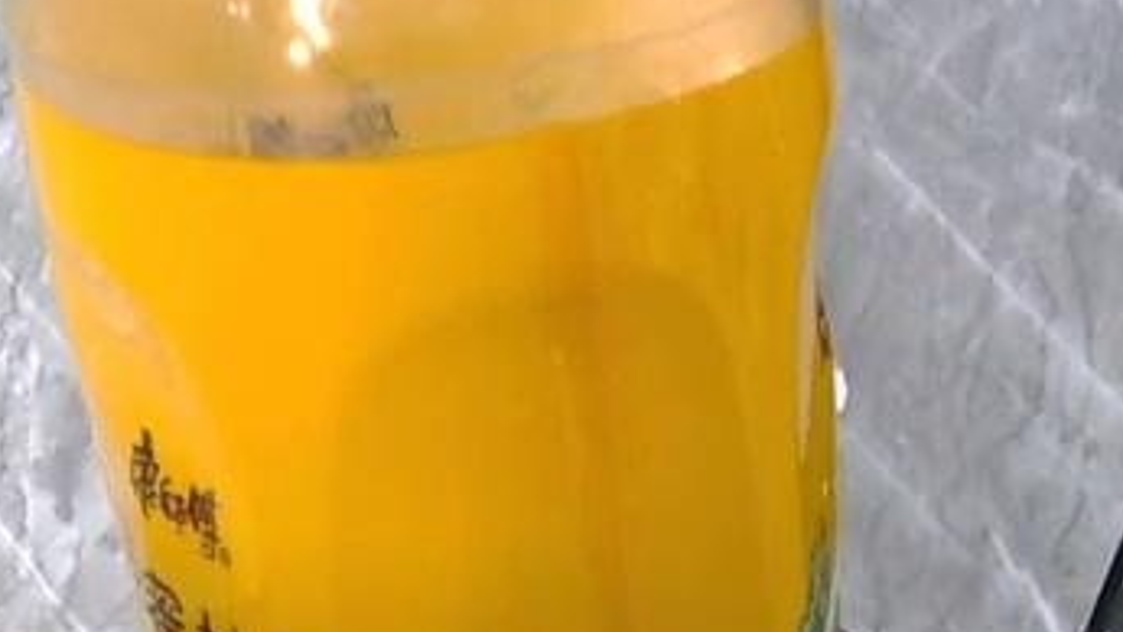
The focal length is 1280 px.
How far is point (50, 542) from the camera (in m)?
0.273
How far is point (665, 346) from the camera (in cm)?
6.4
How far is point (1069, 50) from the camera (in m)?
0.302
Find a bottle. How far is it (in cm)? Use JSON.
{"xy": [418, 14], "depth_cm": 5.5}
